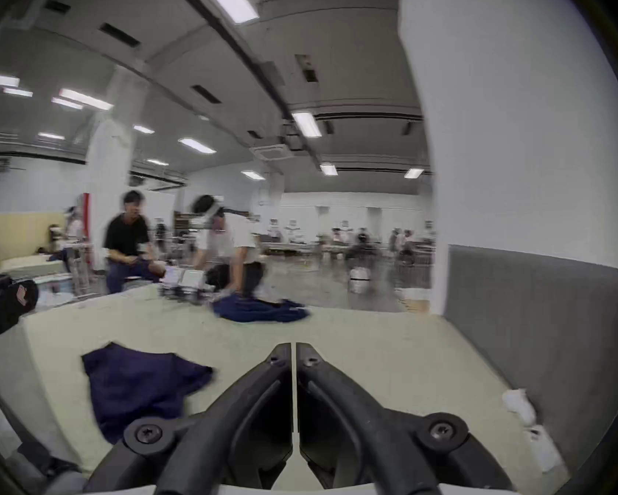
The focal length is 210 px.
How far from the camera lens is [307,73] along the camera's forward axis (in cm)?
443.1

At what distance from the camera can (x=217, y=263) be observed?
1.535 metres

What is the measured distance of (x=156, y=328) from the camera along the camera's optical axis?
0.654 m

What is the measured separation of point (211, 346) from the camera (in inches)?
24.29

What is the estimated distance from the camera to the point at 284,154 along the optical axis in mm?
5820

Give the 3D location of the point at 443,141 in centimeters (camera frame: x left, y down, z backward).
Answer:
(-90.7, -70.5, -111.4)

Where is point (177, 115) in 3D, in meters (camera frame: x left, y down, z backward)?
(4.218, -4.382, -5.076)

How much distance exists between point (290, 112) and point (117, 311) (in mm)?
4796

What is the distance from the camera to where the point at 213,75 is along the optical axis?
161.41 inches

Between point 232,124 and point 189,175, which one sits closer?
point 232,124

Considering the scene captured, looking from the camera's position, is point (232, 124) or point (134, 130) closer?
point (134, 130)

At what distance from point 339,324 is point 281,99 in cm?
438.9

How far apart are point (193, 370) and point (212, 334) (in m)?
0.298

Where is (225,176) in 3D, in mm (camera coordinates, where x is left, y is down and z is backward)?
(3858, -3353, -8976)

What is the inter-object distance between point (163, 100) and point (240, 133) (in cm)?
349.6

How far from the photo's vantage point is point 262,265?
5.582ft

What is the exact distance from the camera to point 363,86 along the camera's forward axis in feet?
15.333

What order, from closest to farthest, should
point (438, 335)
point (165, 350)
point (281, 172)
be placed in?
1. point (165, 350)
2. point (438, 335)
3. point (281, 172)

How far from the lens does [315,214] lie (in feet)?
27.948

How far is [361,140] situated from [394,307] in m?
7.157

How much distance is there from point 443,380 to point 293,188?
28.552 feet

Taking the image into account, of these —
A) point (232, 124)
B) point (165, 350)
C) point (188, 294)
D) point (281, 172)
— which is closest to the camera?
point (165, 350)

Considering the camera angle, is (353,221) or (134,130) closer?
(134,130)
